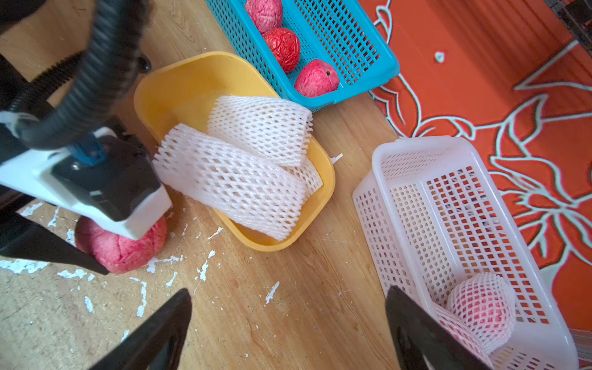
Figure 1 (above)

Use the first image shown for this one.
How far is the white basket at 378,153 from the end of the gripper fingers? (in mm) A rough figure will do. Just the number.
236
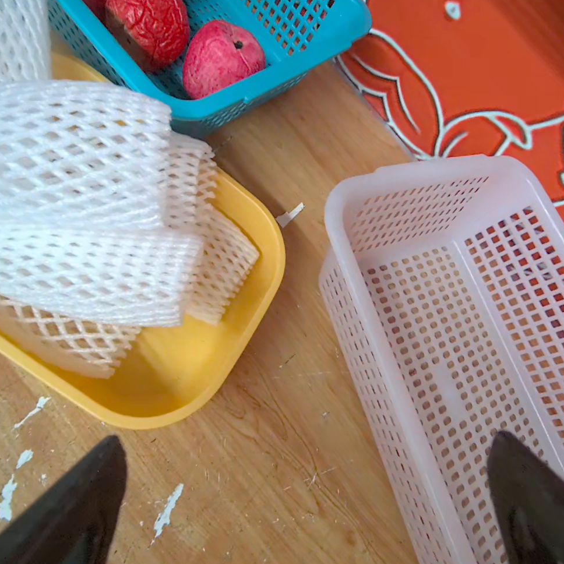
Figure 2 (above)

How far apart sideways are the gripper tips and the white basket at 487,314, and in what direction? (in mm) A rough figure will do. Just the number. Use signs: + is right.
+198
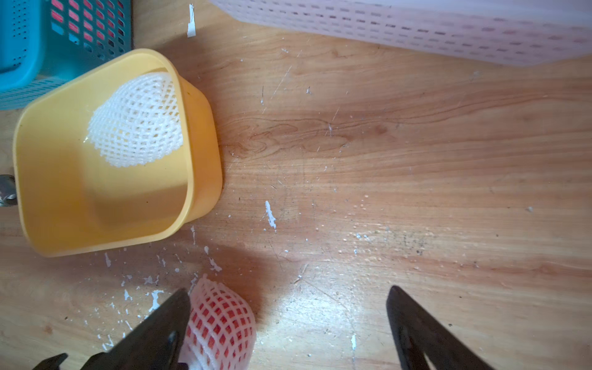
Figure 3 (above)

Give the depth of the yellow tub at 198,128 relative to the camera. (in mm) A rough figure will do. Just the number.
197
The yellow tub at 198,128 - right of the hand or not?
No.
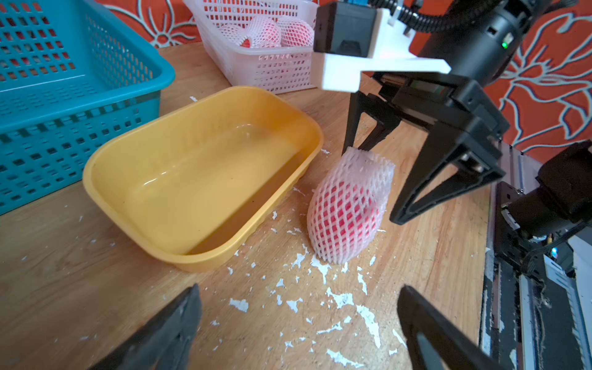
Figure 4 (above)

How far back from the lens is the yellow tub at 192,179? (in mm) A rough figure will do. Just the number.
269
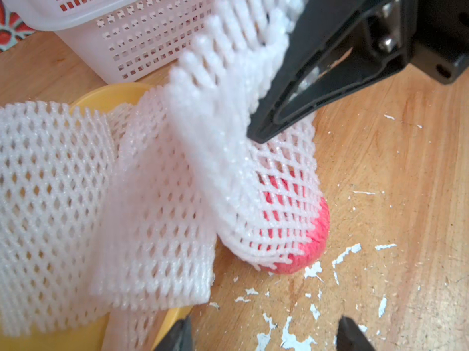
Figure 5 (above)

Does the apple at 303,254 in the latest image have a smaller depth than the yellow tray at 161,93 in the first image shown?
Yes.
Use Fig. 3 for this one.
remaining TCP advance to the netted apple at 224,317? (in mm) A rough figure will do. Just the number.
57
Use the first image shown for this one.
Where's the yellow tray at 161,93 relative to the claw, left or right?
left
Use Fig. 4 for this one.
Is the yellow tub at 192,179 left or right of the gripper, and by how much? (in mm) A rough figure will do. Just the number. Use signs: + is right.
-140
